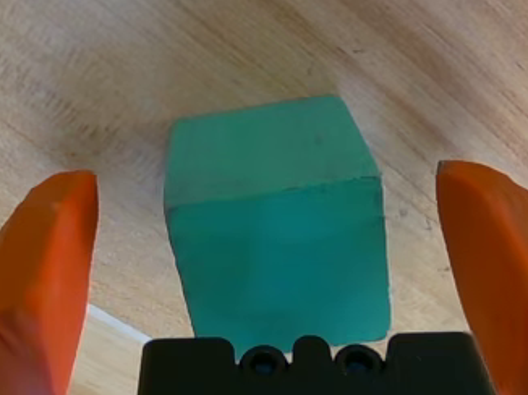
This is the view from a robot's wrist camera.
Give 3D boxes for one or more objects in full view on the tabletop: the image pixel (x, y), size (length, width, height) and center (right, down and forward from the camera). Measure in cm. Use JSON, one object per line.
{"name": "green cube", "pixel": [274, 216], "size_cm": [4.0, 3.8, 4.2], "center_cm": [0.2, 0.4, 14.2]}

